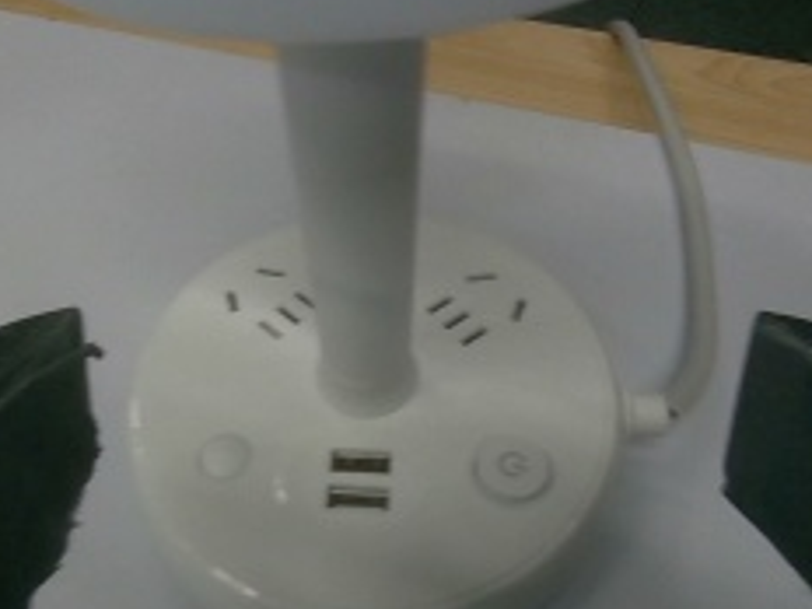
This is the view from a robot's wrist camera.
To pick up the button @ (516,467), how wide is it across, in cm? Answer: about 1.7 cm
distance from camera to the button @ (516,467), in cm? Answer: about 16.2 cm
